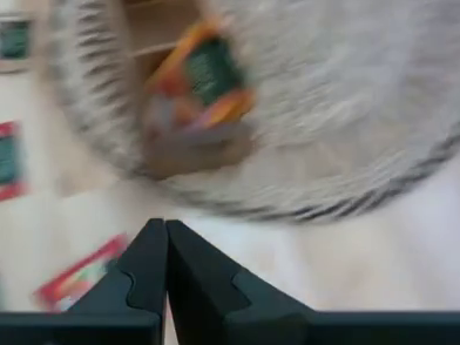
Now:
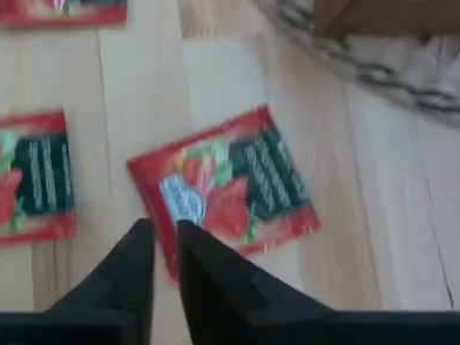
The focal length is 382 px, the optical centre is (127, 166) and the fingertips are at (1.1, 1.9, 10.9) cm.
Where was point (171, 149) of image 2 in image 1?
[63, 277]
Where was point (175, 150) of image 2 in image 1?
[65, 278]
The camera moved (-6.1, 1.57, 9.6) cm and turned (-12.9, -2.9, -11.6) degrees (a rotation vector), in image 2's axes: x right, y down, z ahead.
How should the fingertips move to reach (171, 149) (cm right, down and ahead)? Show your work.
Same point in image 1: (63, 277)
Lens distortion: small
Corrected for the turn = (63, 277) rotated by (12.9, 2.9, 11.6) degrees = (73, 176)
Shift in x = 73 - 171 = -98 px
Pixels from centre = 73 - 127 = -54 px
Depth = (focal length × move right - pixels from centre × move ahead) / shift = (382 × (-6.1) - (-54) × 9.6) / (-98) = (-2330.2 - (-518.4)) / (-98) = -1811.8 / (-98) = 18.5 cm
Right of the camera = (x - centre x) × depth / focal length = (171 - 127) × 18.5 / 382 = 2.1 cm
Down from the camera = (y - centre y) × depth / focal length = (149 - 166) × 18.5 / 382 = -0.8 cm
Offset = (right, down, depth) - fingertips = (2.1, -0.8, 18.5) - (1.1, 1.9, 10.9) = (1.0, -2.7, 7.6) cm
If I closed now, would that point be between the fingertips? no
